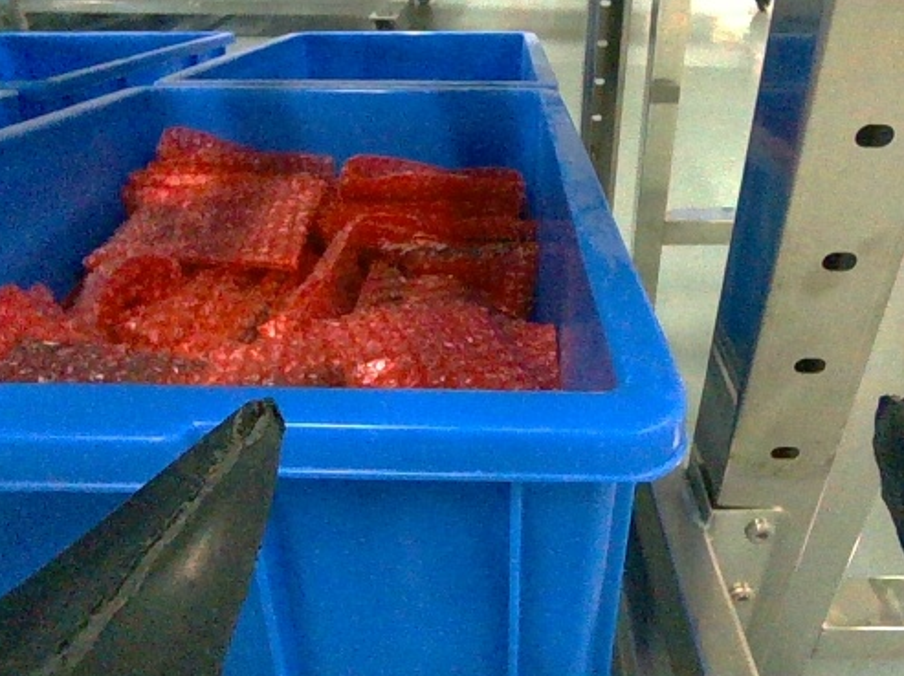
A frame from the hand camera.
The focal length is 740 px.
What's the range from the camera to the metal rack post @ (862, 140)?
a) 5.2 centimeters
b) 14.6 centimeters
c) 24.5 centimeters
d) 8.7 centimeters
c
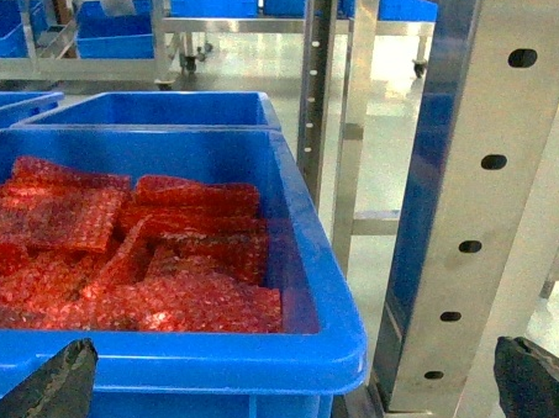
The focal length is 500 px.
What's the range from the camera to the perforated metal shelf post @ (486, 176)?
a) 24.8 centimeters
b) 14.5 centimeters
c) 8.4 centimeters
a
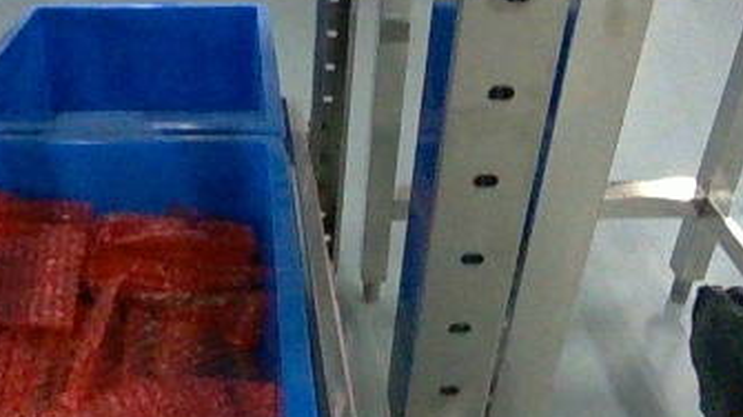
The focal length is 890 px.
What's the range from the camera to the perforated steel shelf post @ (497, 267)?
a) 100.9 centimeters
b) 47.3 centimeters
b
